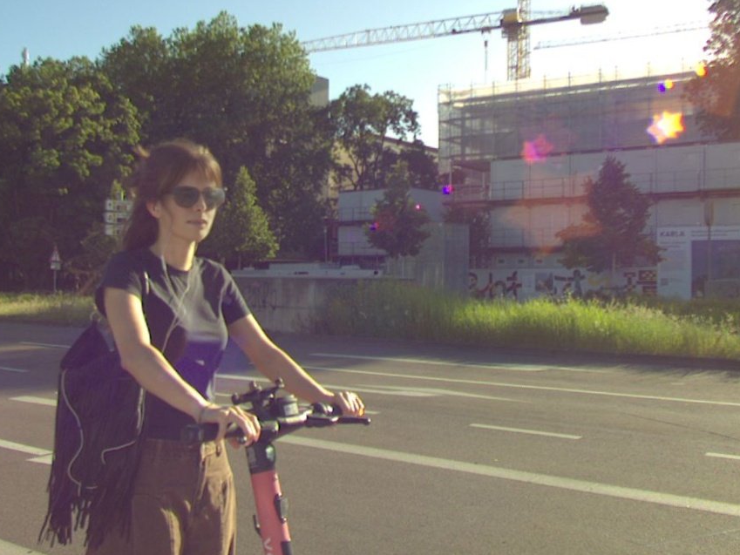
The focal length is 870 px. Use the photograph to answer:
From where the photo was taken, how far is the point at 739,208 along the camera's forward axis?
47543 mm

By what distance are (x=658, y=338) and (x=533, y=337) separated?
180cm

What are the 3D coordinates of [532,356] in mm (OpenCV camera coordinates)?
(2421, 1163, 13561)

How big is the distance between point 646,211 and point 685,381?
68.9 feet

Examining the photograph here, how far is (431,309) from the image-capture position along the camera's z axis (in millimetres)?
15406

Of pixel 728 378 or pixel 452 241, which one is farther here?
pixel 452 241

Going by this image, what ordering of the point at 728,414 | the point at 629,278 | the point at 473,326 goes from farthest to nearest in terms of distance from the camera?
the point at 629,278
the point at 473,326
the point at 728,414

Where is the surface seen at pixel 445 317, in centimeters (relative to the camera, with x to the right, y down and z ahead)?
(124, 65, 1493)

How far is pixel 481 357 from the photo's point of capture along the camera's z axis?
13511mm

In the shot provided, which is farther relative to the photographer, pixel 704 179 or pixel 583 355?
pixel 704 179

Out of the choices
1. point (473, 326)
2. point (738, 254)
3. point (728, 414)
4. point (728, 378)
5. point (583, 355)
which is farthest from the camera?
point (738, 254)

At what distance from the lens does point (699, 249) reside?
46.9 metres

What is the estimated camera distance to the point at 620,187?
1189 inches

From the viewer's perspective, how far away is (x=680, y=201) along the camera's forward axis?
49153 millimetres

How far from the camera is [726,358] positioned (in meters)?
12.2

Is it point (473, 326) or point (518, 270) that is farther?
point (518, 270)

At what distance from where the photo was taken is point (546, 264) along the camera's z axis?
53.3m

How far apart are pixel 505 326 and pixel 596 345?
1.44 m

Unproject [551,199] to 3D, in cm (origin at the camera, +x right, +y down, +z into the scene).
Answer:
(1046, -451, 5204)

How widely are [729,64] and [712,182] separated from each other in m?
17.8

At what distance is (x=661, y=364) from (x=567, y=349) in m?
1.50

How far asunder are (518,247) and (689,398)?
4513 cm

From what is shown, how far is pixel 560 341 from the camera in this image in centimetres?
1365
